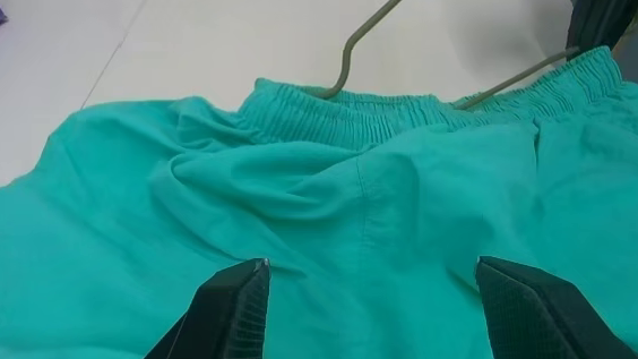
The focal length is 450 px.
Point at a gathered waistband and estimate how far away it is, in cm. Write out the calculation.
Pixel: (353, 120)
Endpoints: (243, 120), (620, 85)
Size in pixels = √((620 - 243)² + (120 - 85)²) = 379 px
Actual size ≈ 20.9 cm
Depth = focal length × actual size / size in pixels = 450 × 20.9 / 379 = 24.8 cm
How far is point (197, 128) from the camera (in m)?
0.231
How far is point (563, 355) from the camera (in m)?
0.066
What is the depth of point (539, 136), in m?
0.223
